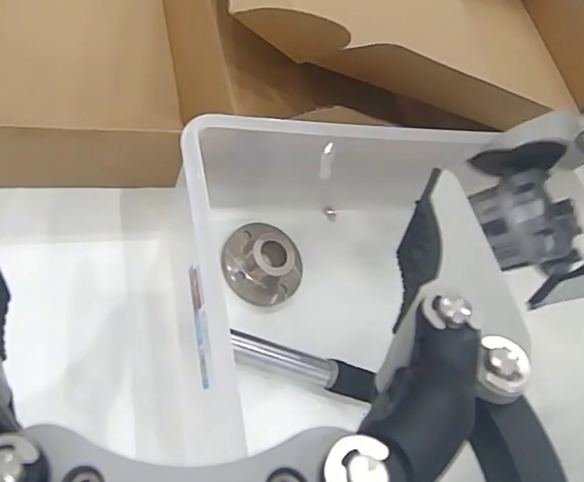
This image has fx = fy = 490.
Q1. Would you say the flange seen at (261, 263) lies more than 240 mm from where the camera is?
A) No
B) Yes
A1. B) Yes

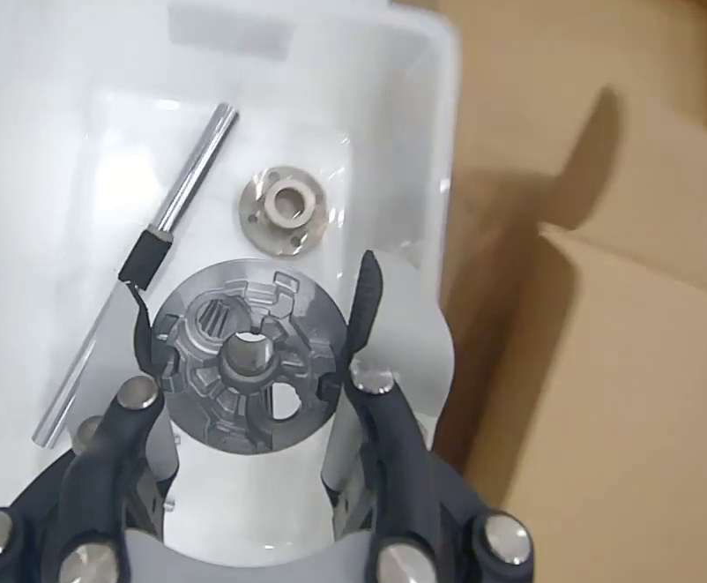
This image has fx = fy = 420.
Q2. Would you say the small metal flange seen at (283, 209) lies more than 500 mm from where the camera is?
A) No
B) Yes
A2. A) No

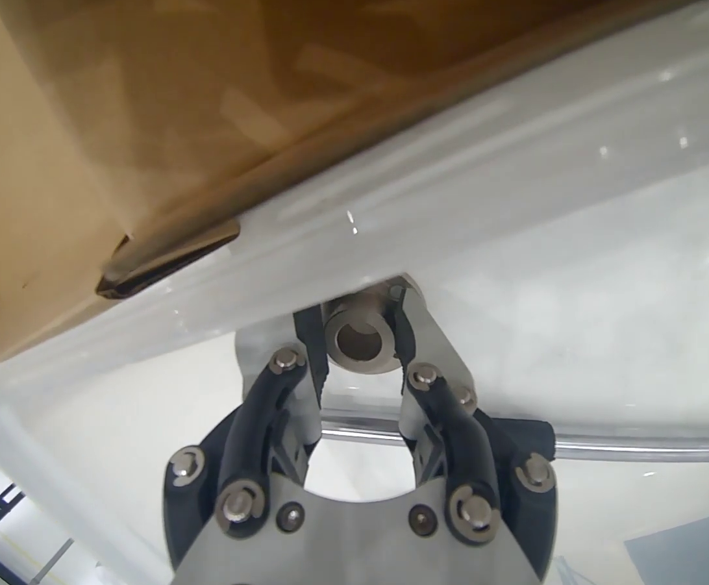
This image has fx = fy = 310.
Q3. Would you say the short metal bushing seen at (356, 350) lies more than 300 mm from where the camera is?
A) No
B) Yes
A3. A) No

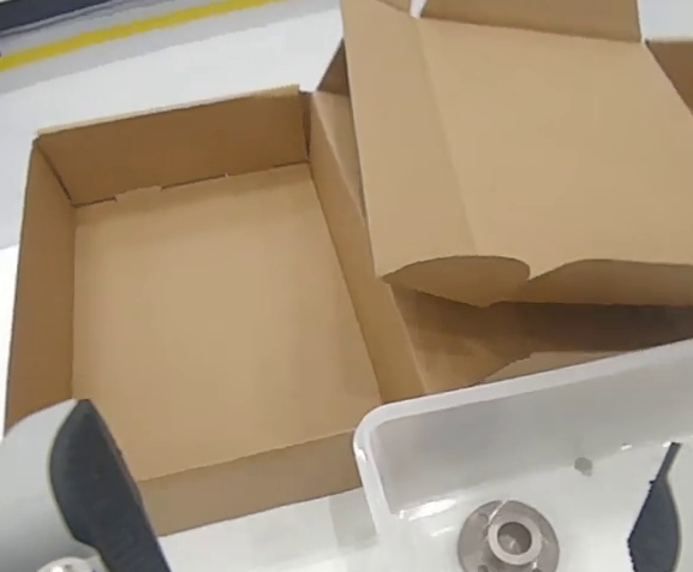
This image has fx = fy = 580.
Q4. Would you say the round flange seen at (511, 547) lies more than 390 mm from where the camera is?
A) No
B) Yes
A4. A) No

